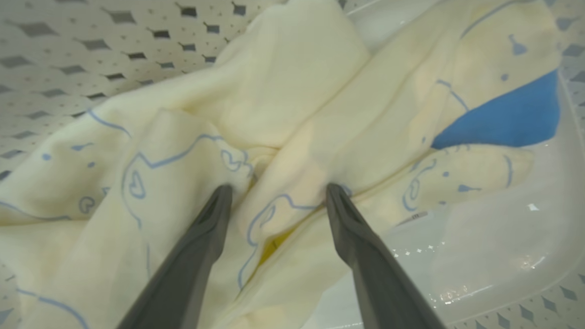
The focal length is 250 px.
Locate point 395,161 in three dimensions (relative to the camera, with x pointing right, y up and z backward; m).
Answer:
(0.047, 0.001, -0.115)

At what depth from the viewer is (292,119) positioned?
11.0 cm

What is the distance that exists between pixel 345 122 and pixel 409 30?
4.8cm

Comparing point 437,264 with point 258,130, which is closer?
point 258,130

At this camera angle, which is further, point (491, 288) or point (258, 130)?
point (491, 288)

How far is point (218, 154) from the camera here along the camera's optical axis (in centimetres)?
10.7

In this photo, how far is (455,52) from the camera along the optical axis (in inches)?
4.17

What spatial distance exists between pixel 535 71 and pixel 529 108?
18mm

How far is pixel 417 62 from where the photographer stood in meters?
0.105

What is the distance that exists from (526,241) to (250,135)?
171mm

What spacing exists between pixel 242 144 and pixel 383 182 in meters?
0.068

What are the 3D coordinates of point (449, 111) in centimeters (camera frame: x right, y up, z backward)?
(7.5, 2.6, -11.8)

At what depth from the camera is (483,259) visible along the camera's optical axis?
15.4 cm

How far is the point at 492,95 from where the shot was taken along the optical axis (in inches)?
4.54

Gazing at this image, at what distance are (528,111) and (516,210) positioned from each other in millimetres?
60

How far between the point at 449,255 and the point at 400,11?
0.144m

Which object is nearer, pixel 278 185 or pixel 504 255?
pixel 278 185

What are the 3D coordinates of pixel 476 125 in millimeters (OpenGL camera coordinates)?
(90, 19, -121)

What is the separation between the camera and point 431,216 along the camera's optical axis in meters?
0.151

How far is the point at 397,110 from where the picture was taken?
0.109 metres

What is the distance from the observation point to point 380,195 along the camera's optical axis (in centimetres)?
11.5
